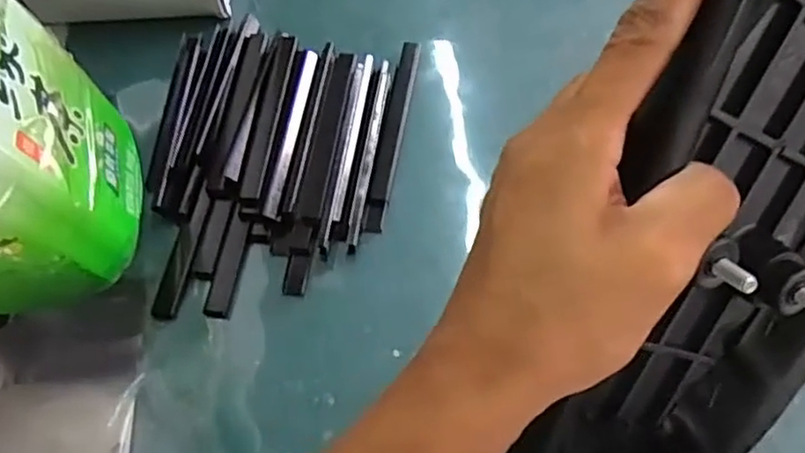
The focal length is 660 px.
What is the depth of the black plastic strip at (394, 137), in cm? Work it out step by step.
Opposite edges: (411, 43), (369, 233)
Real size: about 11.0 cm
Apparent size = sqrt((411 - 369)^2 + (233 - 43)^2) = 195 px
Distance = focal length * real size / apparent size = 660 * 11.0 / 195 = 37.2 cm
